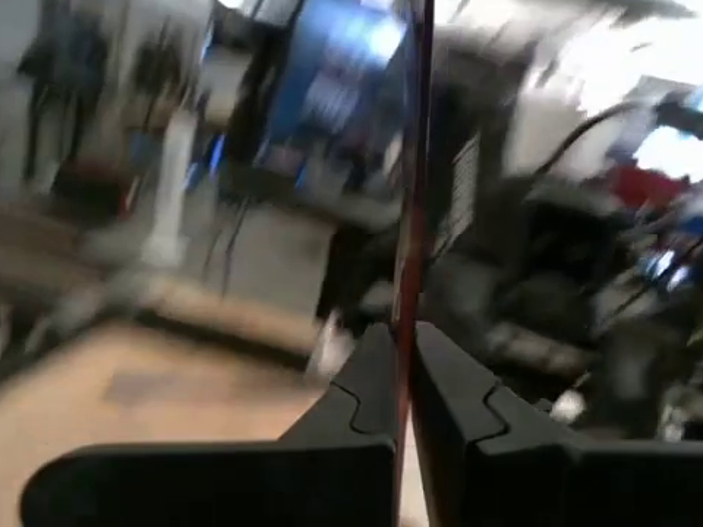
Operator: does the point at [103, 227] sit further than 4.4 metres away from the lens
Robot: No
Operator: From the camera, how far is the point at [630, 340] in m? Number only.
Robot: 0.24
Operator: Would you say the point at [72, 207] or the point at [236, 347] is farther from the camera?
Robot: point at [72, 207]
Operator: How much depth separates the point at [341, 352] from the point at [249, 262] in m? Number only.
Robot: 2.55
